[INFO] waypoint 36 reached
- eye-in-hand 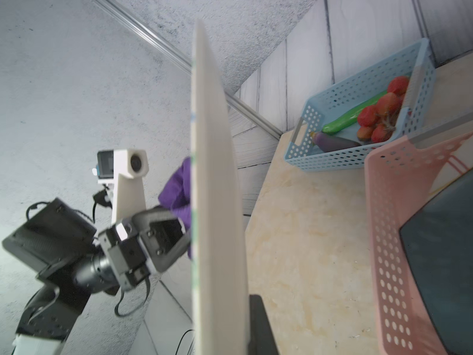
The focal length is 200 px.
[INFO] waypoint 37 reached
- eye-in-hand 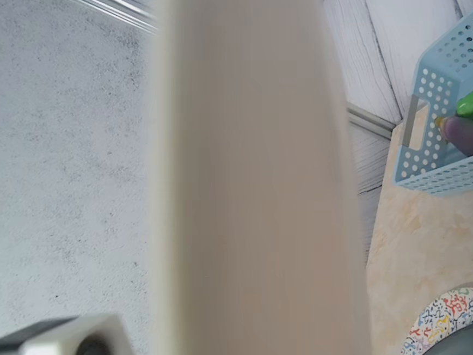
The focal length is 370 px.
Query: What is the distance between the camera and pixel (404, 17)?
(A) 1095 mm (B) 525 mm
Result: B
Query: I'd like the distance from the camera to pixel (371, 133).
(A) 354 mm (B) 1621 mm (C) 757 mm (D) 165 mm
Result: C
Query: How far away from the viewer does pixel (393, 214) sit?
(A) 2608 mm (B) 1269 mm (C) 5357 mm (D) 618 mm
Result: D
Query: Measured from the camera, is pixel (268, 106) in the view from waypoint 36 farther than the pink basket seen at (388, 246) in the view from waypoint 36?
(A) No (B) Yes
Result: B
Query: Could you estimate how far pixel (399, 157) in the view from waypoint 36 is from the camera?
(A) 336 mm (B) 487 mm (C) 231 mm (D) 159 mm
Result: A
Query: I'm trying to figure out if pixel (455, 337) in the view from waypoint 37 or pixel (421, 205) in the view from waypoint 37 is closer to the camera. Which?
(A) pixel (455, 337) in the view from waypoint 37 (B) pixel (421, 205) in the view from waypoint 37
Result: A
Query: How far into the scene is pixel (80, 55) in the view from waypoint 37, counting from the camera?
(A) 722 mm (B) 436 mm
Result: A
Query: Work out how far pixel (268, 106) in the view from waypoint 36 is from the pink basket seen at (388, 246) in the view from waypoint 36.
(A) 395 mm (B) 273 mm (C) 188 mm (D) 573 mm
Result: D
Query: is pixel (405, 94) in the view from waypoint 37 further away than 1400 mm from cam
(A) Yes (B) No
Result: B
